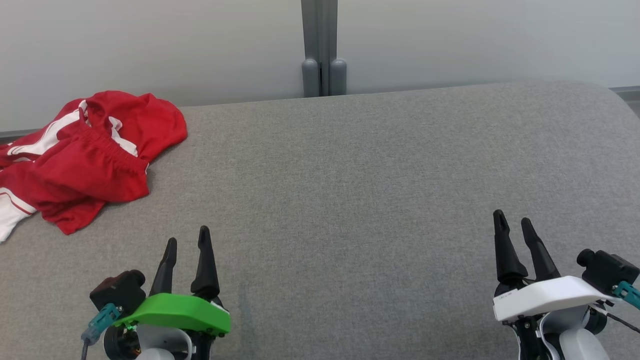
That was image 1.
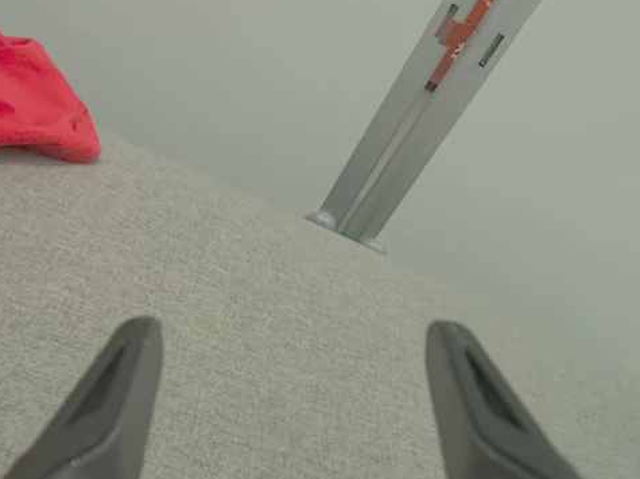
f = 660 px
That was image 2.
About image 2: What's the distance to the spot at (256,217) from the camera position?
42.3cm from the camera.
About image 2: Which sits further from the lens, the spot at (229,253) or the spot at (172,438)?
The spot at (229,253), I'd say.
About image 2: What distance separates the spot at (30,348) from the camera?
23.6cm or so.
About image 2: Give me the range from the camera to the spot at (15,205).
Close to 30.0cm.
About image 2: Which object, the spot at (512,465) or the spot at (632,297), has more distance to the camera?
The more distant is the spot at (632,297).
